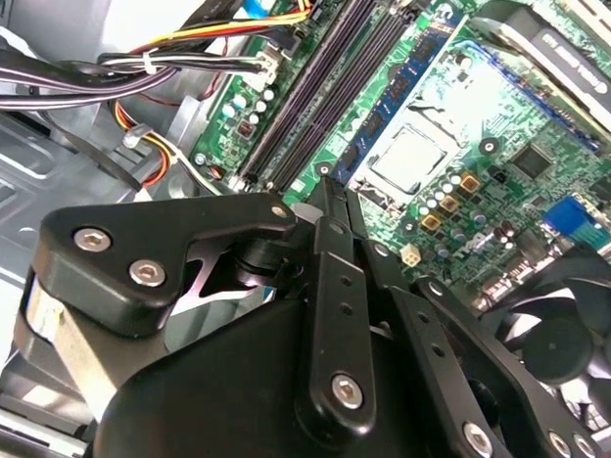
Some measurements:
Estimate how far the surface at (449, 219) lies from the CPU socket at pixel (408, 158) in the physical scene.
2.4 inches

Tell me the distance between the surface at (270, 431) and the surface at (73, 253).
1.8 inches

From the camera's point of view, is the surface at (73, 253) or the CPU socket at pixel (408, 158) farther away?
The CPU socket at pixel (408, 158)

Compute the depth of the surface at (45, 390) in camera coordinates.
8.3 inches

